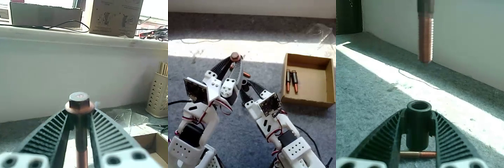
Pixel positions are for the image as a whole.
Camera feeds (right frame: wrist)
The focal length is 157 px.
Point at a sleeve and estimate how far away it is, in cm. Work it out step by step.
Location: (418, 120)
Edges: (418, 100), (418, 150)
Size in pixels = 150 - 100 = 50 px
Actual size: about 3.9 cm
Distance = focal length * actual size / size in pixels = 157 * 3.9 / 50 = 12.2 cm
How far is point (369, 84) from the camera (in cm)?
37.2
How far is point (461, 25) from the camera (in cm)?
44.7
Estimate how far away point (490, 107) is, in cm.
36.6
